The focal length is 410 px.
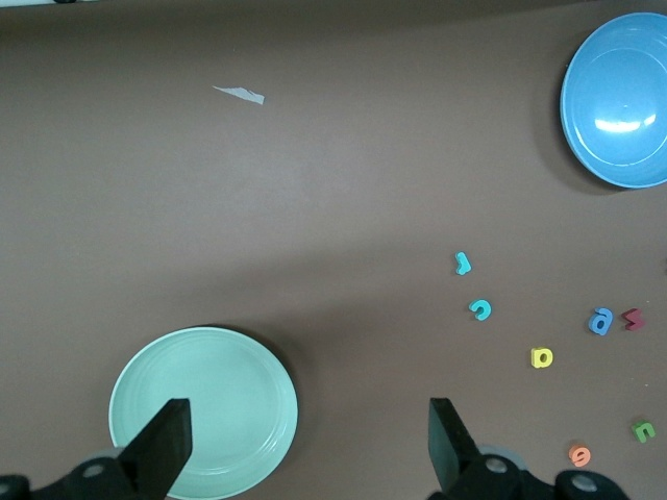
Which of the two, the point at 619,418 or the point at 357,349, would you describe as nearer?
the point at 357,349

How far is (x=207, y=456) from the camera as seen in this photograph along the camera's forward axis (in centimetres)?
46.0

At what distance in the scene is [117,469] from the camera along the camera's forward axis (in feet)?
0.341

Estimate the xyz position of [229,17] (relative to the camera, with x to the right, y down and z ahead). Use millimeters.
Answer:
(-114, -253, 426)

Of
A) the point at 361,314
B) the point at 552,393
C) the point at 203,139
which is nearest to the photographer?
the point at 203,139

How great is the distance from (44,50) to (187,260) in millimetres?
256

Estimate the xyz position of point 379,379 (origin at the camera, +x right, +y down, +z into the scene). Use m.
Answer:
(0.051, 0.150, 0.482)

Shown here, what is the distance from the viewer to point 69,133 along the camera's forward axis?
41.8 cm

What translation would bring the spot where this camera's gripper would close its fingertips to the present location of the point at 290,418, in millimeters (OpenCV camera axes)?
(-42, 122, 287)

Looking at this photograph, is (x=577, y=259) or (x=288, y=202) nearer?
(x=288, y=202)

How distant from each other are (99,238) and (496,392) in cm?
49.7

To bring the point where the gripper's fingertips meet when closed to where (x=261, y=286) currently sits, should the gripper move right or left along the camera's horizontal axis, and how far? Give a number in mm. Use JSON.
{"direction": "left", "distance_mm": 75}

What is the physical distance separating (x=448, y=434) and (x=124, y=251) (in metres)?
0.414

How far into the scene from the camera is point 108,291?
1.434 feet

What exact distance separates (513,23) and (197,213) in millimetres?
419

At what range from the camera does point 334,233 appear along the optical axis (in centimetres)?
46.0

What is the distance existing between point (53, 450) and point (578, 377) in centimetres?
63.2

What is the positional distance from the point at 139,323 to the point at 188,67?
0.283m

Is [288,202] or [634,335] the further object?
[634,335]

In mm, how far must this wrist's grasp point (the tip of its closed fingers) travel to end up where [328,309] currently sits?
303

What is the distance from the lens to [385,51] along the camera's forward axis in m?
0.448

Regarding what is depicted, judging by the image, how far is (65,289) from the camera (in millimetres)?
432

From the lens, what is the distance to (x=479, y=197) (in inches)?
18.73

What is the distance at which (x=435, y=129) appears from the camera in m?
0.462

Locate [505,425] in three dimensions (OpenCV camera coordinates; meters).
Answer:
(0.214, 0.217, 0.507)

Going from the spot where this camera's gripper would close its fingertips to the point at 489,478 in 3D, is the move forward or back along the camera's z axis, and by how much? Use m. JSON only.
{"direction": "back", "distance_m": 0.065}

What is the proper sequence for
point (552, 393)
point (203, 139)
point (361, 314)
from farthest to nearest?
point (552, 393) → point (361, 314) → point (203, 139)
